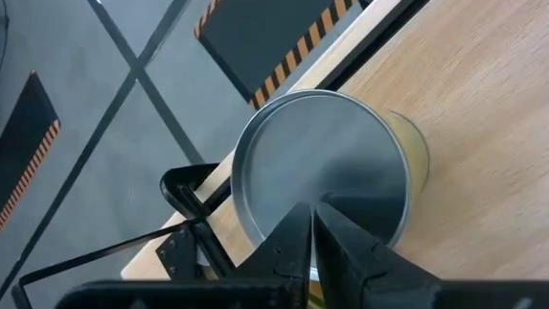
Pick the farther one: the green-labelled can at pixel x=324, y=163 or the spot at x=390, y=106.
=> the spot at x=390, y=106
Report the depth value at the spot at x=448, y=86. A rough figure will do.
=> 0.17 m
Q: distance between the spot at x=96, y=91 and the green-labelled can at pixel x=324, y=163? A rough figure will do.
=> 1.92 m
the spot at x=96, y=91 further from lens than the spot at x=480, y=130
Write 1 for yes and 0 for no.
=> 1
